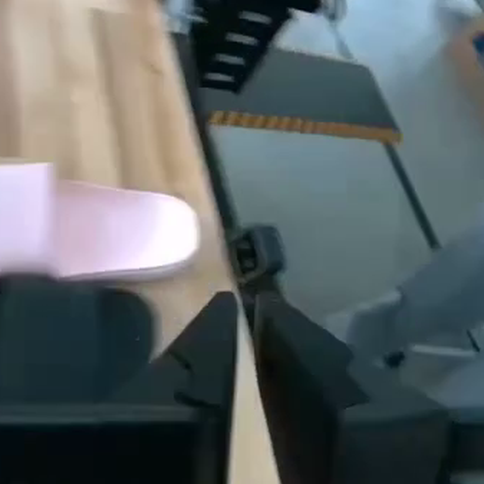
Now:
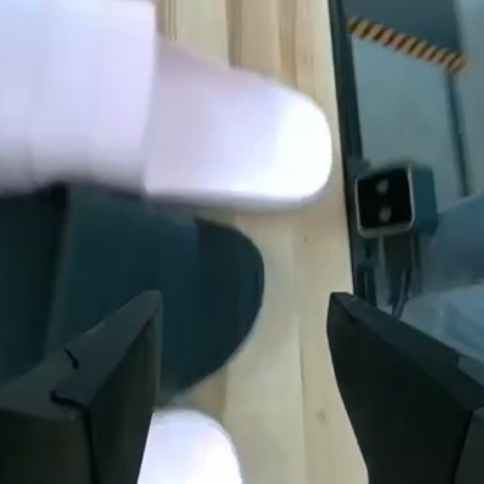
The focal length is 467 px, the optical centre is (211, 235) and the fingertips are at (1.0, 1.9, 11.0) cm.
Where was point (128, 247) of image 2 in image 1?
[47, 311]
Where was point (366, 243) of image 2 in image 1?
[250, 286]
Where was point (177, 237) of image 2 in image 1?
[79, 302]
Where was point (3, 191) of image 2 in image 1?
out of view
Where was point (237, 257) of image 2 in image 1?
[131, 310]
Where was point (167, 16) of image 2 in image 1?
[77, 165]
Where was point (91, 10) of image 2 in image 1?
[11, 176]
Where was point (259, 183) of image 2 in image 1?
[141, 259]
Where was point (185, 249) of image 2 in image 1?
[85, 308]
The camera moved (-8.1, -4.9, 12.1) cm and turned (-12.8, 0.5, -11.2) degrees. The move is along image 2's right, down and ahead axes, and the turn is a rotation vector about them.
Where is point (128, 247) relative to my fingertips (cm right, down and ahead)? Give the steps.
In image 1: (47, 311)
Lens distortion: small
Corrected for the turn = (47, 311) rotated by (12.8, -0.5, 11.2) degrees = (42, 173)
Disparity in x = 42 − 128 = -86 px
Pixels from centre = 42 − 211 = -169 px
Depth = (focal length × move right − pixels from centre × move ahead) / disparity = (467 × (-8.1) − (-169) × 12.1) / (-86) = (-3782.7 − (-2044.9)) / (-86) = -1737.8 / (-86) = 20.2 cm
Right of the camera = (x − centre x) × depth / focal length = (128 − 211) × 20.2 / 467 = -3.6 cm
Down from the camera = (y − centre y) × depth / focal length = (247 − 235) × 20.2 / 467 = 0.5 cm
From the fingertips = (right, down, depth) − fingertips = (-3.6, 0.5, 20.2) − (1.0, 1.9, 11.0) = (-4.6, -1.4, 9.2) cm
Between the fingers? no
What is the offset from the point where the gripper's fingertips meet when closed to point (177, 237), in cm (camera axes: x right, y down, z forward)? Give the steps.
In image 1: (79, 302)
Lens distortion: small
Corrected for the turn = (79, 302) rotated by (12.8, -0.5, 11.2) degrees = (74, 170)
Disparity in x = 74 − 177 = -103 px
Pixels from centre = 74 − 211 = -137 px
Depth = (focal length × move right − pixels from centre × move ahead) / disparity = (467 × (-8.1) − (-137) × 12.1) / (-103) = (-3782.7 − (-1657.7)) / (-103) = -2125 / (-103) = 20.6 cm
Right of the camera = (x − centre x) × depth / focal length = (177 − 211) × 20.6 / 467 = -1.5 cm
Down from the camera = (y − centre y) × depth / focal length = (237 − 235) × 20.6 / 467 = 0.1 cm
From the fingertips = (right, down, depth) − fingertips = (-1.5, 0.1, 20.6) − (1.0, 1.9, 11.0) = (-2.5, -1.8, 9.6) cm
Between the fingers? no
